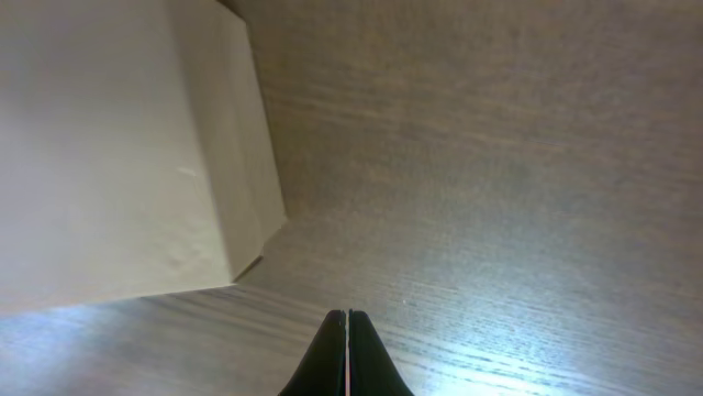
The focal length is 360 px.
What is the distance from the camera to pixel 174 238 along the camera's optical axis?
6.31 inches

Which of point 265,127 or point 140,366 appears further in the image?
point 140,366

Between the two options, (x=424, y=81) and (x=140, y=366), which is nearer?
(x=424, y=81)

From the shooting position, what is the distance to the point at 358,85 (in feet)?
0.77

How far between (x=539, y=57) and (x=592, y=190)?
94mm

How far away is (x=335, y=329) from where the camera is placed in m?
0.08

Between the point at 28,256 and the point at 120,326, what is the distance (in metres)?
0.15

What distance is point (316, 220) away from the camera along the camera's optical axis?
0.26 metres

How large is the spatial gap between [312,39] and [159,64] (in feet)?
0.38

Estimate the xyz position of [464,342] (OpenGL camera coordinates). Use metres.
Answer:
(0.086, -0.108, -0.263)

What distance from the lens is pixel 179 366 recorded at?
0.953ft

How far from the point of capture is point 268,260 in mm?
265

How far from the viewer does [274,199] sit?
0.781 feet

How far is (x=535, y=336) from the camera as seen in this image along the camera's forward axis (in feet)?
0.84

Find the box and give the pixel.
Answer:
[100, 155]

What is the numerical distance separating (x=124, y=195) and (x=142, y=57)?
0.196ft

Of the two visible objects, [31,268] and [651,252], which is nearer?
[31,268]

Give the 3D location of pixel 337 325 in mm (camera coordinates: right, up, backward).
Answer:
(-2, -30, -82)
